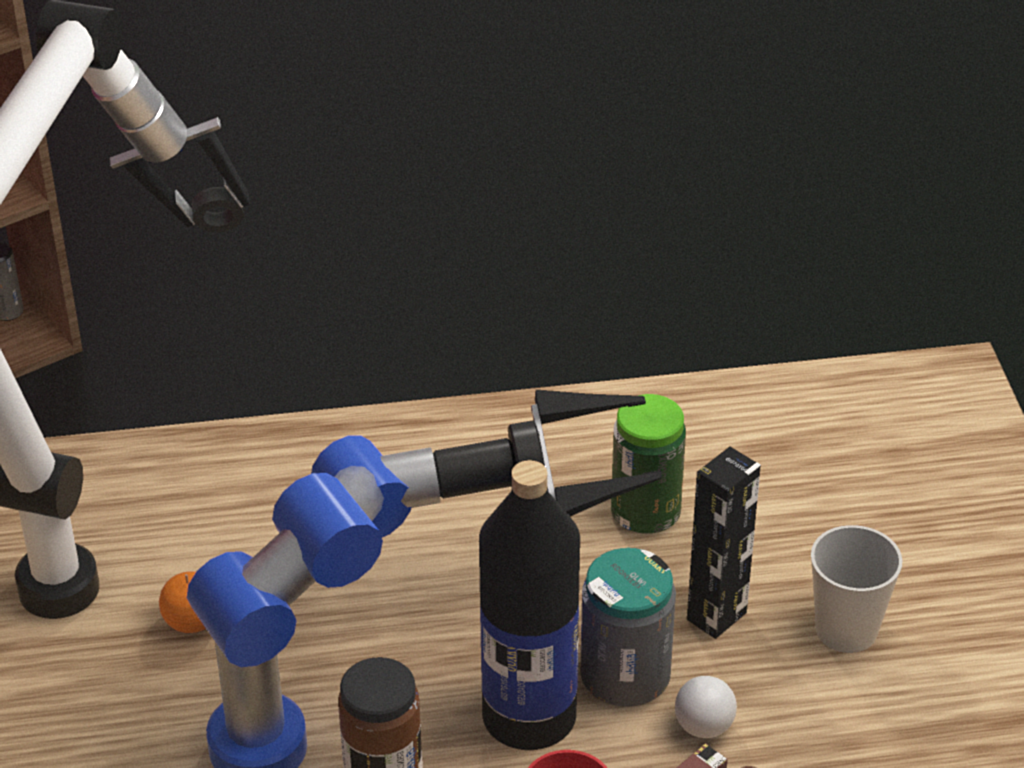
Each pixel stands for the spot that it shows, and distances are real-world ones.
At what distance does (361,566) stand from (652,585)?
0.906 feet

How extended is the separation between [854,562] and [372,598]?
0.469 metres

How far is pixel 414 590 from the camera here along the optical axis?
2.250m

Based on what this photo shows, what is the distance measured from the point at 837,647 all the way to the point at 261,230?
6.994 feet

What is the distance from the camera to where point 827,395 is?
2460 millimetres

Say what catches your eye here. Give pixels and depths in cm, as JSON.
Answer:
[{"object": "ball", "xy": [705, 706], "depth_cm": 207.3}]

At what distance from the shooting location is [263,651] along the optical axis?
6.446ft

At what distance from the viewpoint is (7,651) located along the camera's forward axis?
2192mm

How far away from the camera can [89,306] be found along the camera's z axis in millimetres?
3949

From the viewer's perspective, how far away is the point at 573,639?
2.034 m

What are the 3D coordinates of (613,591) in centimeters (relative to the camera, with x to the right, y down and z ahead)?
(9.1, 18.7, 206.3)

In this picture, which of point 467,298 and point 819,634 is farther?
point 467,298

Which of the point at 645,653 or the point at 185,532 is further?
the point at 185,532

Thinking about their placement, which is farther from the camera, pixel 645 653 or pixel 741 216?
pixel 741 216

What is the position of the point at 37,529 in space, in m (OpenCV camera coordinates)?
(-0.448, 0.137, 2.160)

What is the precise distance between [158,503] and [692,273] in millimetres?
1827

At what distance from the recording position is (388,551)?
2289mm

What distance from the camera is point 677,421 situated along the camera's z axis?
2.232 m
